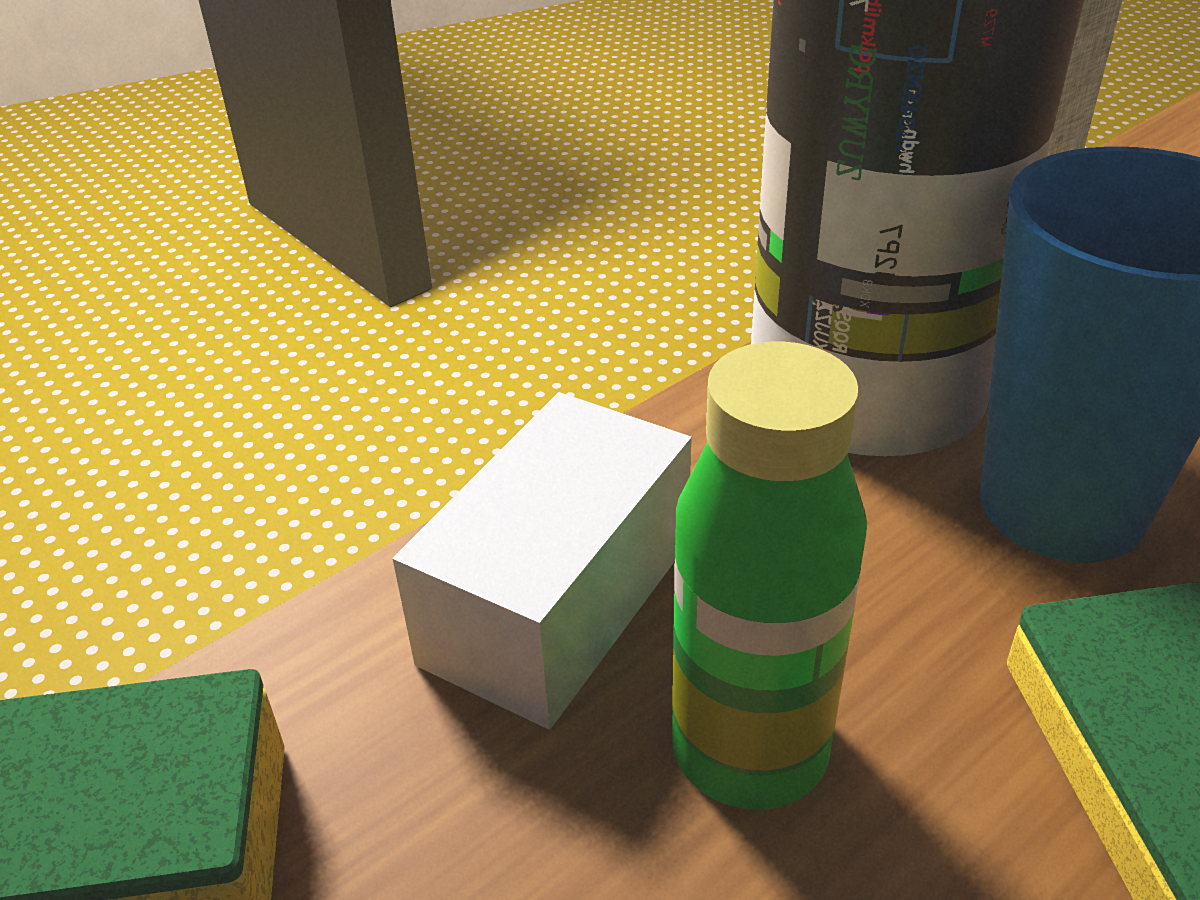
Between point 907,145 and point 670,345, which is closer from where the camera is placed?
point 907,145

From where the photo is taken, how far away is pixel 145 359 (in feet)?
5.27

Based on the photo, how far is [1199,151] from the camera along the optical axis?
22.23 inches

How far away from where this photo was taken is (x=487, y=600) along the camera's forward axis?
0.954 ft

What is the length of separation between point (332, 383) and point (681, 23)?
142.5 centimetres

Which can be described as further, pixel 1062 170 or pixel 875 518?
pixel 875 518

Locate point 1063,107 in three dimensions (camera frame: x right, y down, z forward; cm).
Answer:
(61.6, -45.5, 152.4)

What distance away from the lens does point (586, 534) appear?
1.010 feet

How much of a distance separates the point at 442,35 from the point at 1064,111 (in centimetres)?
147.1

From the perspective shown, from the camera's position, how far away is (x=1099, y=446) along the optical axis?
320 millimetres

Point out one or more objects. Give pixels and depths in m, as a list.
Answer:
- cup (1094,350): 0.300 m
- bottle (766,576): 0.238 m

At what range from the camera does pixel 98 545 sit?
1319mm

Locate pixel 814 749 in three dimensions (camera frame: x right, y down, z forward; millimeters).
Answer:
(53, 74, 283)

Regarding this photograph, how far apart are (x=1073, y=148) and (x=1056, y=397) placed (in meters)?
1.45

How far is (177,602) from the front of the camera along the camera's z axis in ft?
4.09

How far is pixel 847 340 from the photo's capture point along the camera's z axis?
370 mm

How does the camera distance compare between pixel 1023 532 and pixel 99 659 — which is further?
pixel 99 659

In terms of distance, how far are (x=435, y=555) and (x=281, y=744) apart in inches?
2.56
